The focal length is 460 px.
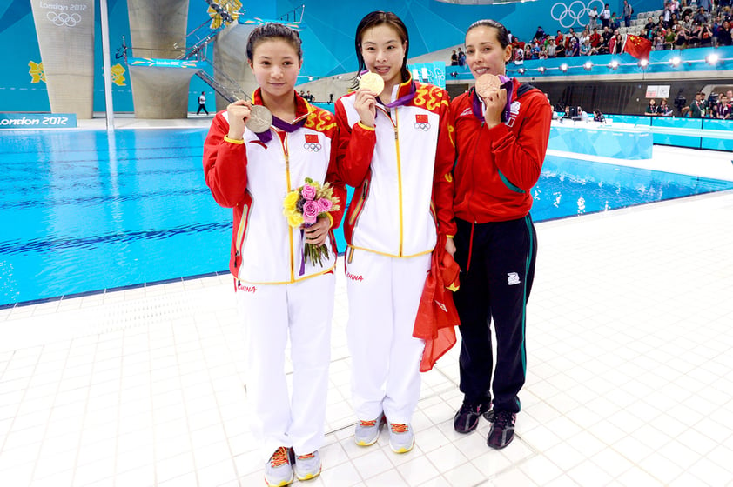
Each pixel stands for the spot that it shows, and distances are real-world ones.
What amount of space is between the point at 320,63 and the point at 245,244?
22.8 metres

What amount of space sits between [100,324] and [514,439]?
2.36m

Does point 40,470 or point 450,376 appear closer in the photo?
point 40,470

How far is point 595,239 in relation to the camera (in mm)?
4445

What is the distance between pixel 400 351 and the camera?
1.75 m

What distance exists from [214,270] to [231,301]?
1.25 meters

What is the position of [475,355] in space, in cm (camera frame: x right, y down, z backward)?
(45, 46, -189)

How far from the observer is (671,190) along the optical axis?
271 inches

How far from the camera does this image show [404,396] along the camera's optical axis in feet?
5.82

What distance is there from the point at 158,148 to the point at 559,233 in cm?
990

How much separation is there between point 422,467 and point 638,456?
2.68ft

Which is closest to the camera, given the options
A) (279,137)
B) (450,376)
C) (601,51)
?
(279,137)

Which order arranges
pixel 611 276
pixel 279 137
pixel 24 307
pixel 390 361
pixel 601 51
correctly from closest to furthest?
1. pixel 279 137
2. pixel 390 361
3. pixel 24 307
4. pixel 611 276
5. pixel 601 51

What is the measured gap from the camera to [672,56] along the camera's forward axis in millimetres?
13680

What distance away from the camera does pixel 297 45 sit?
146cm

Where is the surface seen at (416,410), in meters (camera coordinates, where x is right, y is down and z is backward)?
(0.22, 0.73, -2.02)

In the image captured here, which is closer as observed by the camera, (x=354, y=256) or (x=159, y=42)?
(x=354, y=256)

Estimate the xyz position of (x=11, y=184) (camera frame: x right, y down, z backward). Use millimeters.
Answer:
(-5547, -919, -7223)

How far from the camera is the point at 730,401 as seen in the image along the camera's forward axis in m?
2.05

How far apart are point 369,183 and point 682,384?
1792mm

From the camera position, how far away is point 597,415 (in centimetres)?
197

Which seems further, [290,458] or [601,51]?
[601,51]

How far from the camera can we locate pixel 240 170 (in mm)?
1384
